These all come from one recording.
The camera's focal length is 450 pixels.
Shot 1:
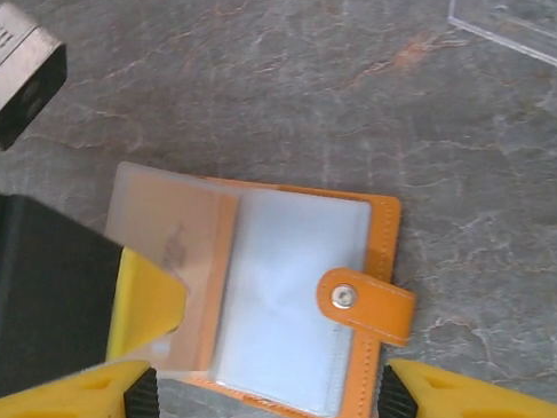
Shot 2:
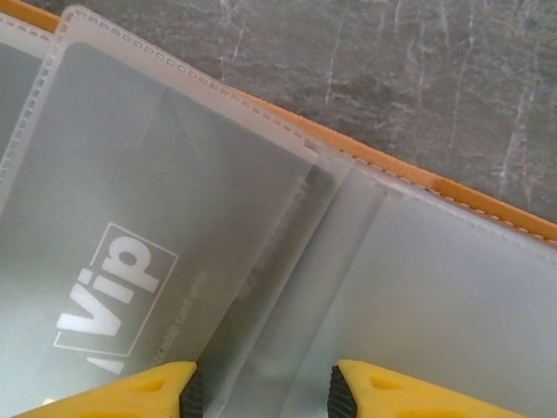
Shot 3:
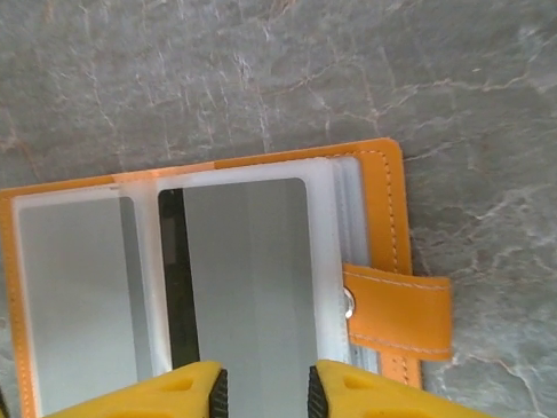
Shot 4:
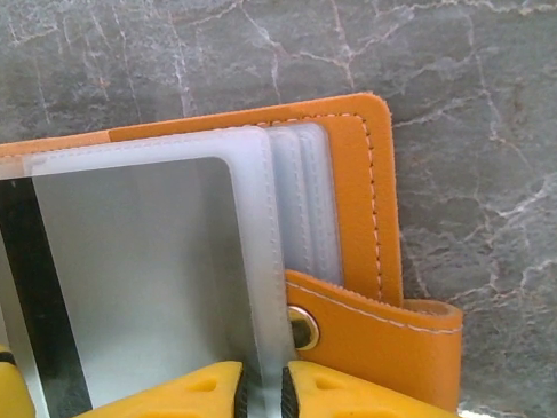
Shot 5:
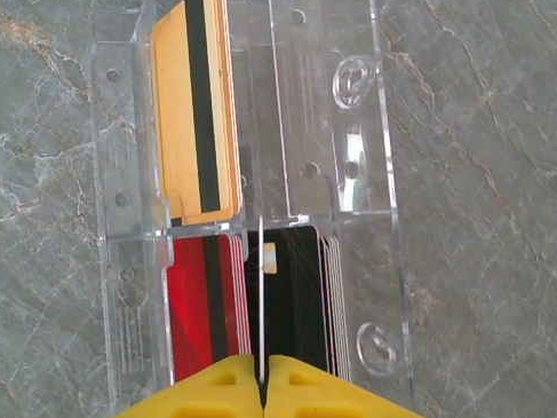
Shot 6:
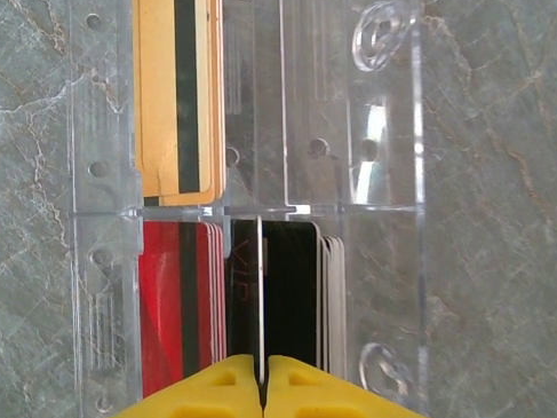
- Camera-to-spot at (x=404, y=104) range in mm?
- Looking through the camera, the spot at (x=404, y=104) is about 223 mm away.
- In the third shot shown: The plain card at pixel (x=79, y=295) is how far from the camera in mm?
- The depth of the plain card at pixel (x=79, y=295) is 164 mm.
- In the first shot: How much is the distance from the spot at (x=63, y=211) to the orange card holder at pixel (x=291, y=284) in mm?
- A string stretched from the spot at (x=63, y=211) to the orange card holder at pixel (x=291, y=284) would measure 159 mm.
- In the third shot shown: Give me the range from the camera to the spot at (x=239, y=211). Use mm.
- The spot at (x=239, y=211) has a depth from the camera of 136 mm.
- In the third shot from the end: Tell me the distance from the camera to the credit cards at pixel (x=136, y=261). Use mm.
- The credit cards at pixel (x=136, y=261) have a depth from the camera of 91 mm.
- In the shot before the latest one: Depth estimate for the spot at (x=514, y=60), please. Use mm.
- The range from the camera to the spot at (x=514, y=60) is 293 mm.
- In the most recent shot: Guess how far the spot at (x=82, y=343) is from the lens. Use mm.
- The camera is separated from the spot at (x=82, y=343) by 184 mm.
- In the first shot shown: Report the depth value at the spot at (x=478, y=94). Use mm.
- The distance from the camera to the spot at (x=478, y=94) comes out to 201 mm.
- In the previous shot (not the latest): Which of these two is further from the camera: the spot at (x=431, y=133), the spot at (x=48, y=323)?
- In terms of distance to the camera, between the spot at (x=431, y=133) and the spot at (x=48, y=323) the larger belongs to the spot at (x=431, y=133).
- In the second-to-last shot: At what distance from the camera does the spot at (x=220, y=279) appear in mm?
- Looking through the camera, the spot at (x=220, y=279) is about 162 mm away.
